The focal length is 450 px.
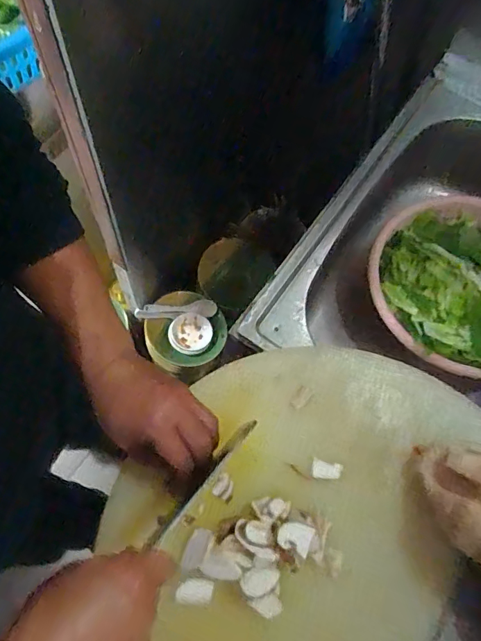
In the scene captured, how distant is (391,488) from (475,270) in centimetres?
42.4

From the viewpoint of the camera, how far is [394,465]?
492 millimetres

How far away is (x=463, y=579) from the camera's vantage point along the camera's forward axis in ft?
1.472

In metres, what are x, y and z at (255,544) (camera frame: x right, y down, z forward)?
(0.010, 0.203, 0.420)

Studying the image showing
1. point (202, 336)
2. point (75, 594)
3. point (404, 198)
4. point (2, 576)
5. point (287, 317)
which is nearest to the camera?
point (75, 594)

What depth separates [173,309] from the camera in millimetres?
1046

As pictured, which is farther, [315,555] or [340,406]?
[340,406]

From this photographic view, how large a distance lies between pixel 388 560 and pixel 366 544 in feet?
0.071

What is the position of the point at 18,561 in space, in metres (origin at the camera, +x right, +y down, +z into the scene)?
(-0.182, 0.197, 0.350)

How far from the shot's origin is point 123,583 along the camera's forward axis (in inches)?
11.32

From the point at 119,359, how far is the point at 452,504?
33.2 centimetres

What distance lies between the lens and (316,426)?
19.81 inches

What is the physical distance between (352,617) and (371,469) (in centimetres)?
13.5

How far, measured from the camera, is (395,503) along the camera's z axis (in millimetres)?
481

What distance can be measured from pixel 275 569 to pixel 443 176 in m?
0.781

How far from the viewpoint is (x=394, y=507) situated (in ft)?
1.575

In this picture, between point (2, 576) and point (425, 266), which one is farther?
point (425, 266)

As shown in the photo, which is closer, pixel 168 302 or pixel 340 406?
pixel 340 406

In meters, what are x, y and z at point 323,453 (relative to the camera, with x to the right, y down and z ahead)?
(0.084, 0.140, 0.497)

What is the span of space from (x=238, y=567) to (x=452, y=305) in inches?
20.31

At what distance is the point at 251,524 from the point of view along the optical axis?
1.410 feet

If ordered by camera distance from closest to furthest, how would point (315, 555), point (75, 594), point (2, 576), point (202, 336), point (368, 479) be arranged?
1. point (75, 594)
2. point (2, 576)
3. point (315, 555)
4. point (368, 479)
5. point (202, 336)

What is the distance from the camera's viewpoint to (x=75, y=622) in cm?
26.0
